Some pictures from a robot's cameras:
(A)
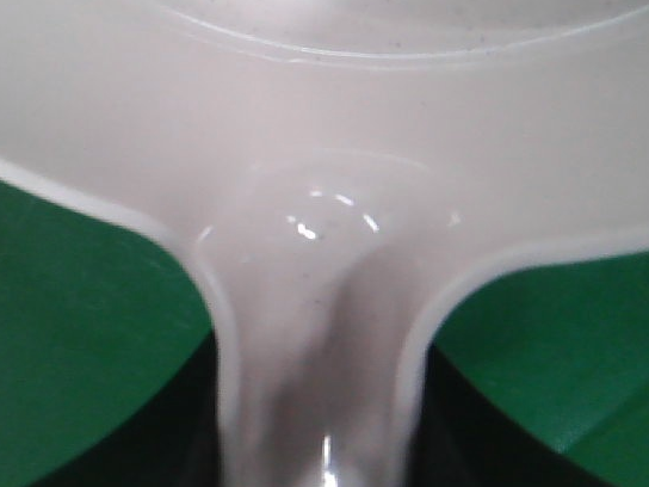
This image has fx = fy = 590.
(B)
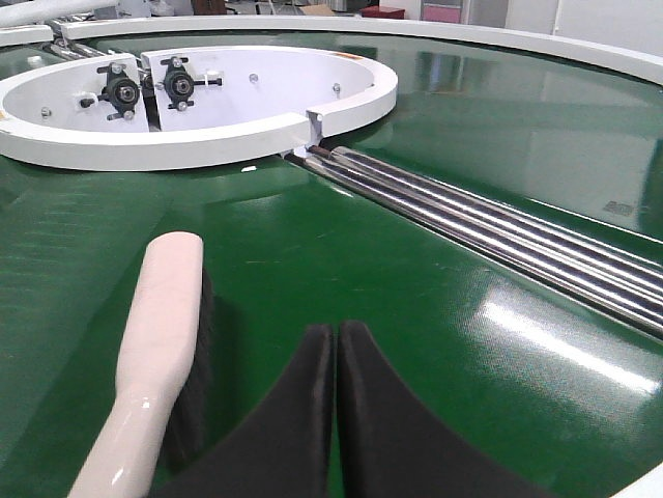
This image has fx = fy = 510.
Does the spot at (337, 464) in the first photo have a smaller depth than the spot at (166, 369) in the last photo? yes
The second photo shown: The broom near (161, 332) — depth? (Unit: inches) about 10.5in
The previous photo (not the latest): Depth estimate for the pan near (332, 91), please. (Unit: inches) about 5.0in
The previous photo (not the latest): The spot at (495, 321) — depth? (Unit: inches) about 6.8in
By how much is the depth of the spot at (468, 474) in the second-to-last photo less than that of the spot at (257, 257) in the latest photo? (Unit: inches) 14.2in
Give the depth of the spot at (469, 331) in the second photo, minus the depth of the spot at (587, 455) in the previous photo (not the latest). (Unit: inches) 6.3in
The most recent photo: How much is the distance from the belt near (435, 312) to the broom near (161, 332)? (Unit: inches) about 7.6in
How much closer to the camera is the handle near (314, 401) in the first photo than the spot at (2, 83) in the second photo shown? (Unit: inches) 27.4in
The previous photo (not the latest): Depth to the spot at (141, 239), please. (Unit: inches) about 6.6in
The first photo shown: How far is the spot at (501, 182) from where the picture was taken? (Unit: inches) about 4.3in
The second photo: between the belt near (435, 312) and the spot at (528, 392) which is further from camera the belt near (435, 312)
